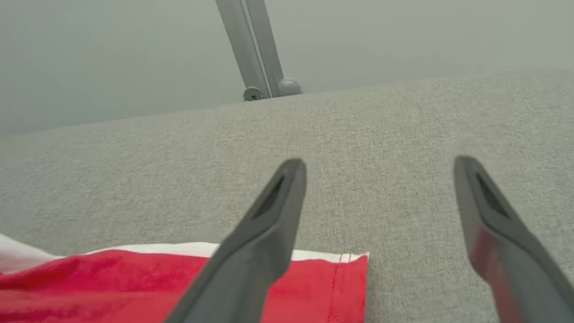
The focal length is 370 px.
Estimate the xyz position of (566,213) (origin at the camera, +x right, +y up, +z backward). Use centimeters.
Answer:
(17.8, -3.5, -21.3)

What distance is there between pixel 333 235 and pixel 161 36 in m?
0.55

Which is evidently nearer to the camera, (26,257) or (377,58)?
(26,257)

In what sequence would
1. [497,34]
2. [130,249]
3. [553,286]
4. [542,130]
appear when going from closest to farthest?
[553,286] → [130,249] → [542,130] → [497,34]

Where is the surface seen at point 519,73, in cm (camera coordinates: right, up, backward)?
(25.6, 9.7, -37.0)

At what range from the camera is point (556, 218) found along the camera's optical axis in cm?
21.2

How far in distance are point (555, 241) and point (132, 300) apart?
0.23m

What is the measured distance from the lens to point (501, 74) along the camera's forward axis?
37.6 centimetres

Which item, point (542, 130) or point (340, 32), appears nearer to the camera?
point (542, 130)

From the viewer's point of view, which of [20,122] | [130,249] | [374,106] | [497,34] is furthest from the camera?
[20,122]

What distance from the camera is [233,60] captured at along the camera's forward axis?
684 millimetres

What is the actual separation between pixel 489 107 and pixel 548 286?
0.30 metres

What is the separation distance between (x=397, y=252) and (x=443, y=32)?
0.52m

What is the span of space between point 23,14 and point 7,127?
0.847ft

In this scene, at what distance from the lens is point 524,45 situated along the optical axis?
0.59 m

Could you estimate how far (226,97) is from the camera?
2.410 ft

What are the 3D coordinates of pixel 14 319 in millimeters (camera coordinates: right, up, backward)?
(-125, -73, -202)

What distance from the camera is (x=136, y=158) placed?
35.9 cm

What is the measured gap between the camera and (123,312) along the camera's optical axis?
197 millimetres

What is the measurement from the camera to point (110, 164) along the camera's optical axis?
359 mm

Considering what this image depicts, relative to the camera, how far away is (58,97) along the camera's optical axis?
0.77 metres

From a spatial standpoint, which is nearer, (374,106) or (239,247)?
(239,247)

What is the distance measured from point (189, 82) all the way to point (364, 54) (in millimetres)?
320
